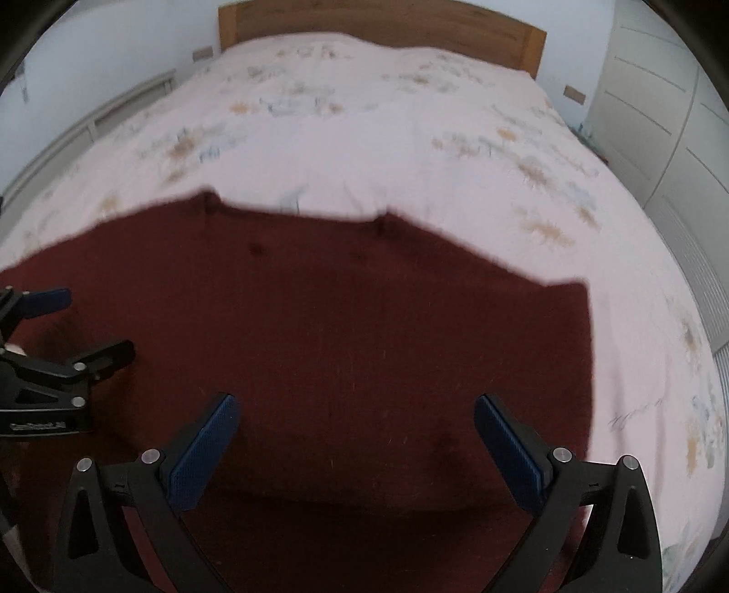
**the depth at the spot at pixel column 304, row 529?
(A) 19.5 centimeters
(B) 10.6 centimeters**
B

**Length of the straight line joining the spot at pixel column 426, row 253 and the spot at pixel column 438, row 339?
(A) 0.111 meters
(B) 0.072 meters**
B

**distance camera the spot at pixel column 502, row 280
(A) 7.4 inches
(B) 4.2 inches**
A

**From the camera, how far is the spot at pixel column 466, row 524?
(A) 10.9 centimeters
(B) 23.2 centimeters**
A

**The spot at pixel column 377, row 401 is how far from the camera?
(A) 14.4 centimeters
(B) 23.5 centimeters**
A

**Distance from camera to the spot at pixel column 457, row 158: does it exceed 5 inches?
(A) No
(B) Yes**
B

